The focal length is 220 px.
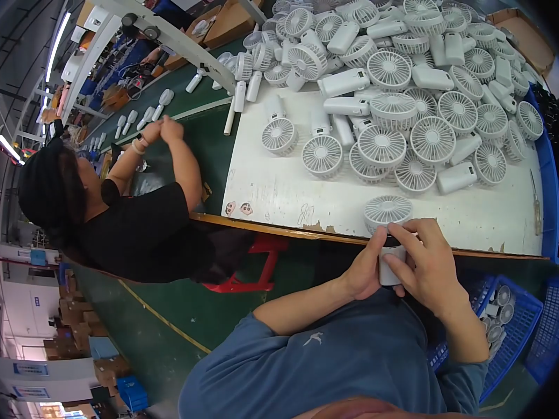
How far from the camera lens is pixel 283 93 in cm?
53.6

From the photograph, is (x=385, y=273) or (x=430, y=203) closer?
(x=385, y=273)

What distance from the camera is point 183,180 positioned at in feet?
1.95

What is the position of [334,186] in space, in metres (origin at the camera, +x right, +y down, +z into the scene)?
(0.115, -0.047, 0.443)

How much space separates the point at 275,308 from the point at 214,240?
457mm

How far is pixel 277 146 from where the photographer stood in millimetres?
478

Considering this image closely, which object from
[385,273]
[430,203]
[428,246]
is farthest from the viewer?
[430,203]

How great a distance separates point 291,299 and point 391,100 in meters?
0.40

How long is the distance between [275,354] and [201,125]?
0.75 m

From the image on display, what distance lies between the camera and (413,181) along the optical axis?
33.3 cm

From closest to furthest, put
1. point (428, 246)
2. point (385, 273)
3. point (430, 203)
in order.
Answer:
point (428, 246) → point (385, 273) → point (430, 203)

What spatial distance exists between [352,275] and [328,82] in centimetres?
35.1

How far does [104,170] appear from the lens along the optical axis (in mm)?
1178

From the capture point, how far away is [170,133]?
649 millimetres

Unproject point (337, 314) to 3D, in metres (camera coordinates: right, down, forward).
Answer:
(0.126, 0.221, 0.406)

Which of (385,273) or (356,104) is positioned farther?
(356,104)

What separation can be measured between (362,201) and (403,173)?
103 mm

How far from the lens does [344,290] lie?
0.31 meters

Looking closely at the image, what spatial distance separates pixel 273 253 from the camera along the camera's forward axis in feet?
3.86

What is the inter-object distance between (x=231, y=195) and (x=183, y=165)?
0.21 m

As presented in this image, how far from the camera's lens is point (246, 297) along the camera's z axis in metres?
1.35

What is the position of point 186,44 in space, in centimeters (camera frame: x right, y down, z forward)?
(-22.1, -41.3, 37.9)

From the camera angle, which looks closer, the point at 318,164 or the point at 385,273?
the point at 385,273
